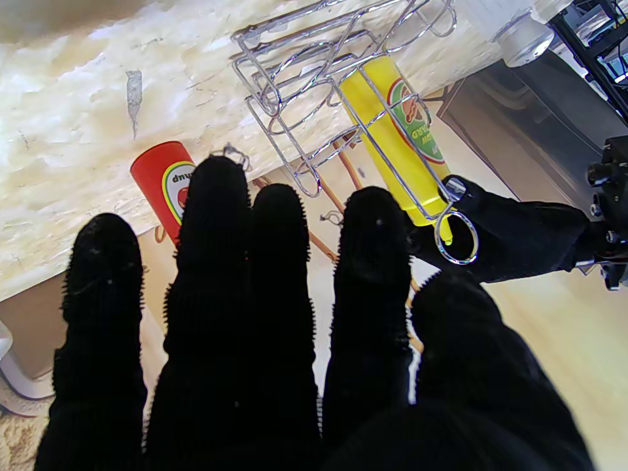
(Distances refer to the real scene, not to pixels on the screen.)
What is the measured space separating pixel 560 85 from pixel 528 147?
0.976 feet

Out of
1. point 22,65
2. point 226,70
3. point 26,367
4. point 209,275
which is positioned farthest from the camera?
point 26,367

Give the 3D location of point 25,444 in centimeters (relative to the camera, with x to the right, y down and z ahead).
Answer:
(-26.4, 19.2, 30.4)

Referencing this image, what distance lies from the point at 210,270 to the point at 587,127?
109.3 cm

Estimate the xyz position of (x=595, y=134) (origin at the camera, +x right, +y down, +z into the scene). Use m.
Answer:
(0.668, -0.241, 0.896)

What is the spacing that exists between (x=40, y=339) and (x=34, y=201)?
0.203 m

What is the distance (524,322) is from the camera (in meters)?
0.614

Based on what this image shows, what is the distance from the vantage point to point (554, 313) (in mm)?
637

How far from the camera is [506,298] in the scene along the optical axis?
2.044 ft

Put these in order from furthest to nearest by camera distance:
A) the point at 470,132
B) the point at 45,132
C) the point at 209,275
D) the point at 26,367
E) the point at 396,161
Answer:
the point at 470,132
the point at 26,367
the point at 396,161
the point at 45,132
the point at 209,275

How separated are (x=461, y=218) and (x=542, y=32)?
18.2 cm

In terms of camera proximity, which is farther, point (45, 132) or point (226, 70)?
point (226, 70)

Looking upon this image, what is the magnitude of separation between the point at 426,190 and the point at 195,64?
0.608 ft

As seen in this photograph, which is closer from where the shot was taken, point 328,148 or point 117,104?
point 117,104

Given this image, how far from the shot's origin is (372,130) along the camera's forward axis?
0.292m

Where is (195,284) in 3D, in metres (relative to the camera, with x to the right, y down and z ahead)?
(-0.027, 0.011, 0.080)

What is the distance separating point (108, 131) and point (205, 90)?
2.59 inches

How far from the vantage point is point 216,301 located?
80 mm

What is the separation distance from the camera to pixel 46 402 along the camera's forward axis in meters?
0.324

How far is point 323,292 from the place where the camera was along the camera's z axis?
19.67 inches

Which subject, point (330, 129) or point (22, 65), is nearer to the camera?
point (22, 65)

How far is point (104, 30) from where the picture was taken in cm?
14.4

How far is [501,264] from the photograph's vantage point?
290mm
